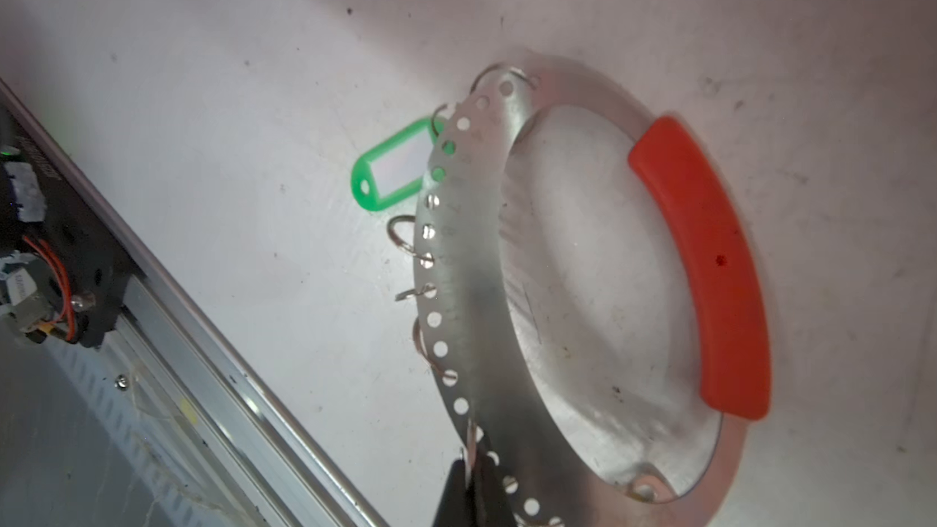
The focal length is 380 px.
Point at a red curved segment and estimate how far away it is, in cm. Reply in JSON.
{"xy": [669, 163], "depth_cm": 10.8}
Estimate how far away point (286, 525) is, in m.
0.202
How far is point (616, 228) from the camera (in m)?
0.121
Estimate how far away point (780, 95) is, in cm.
10.2
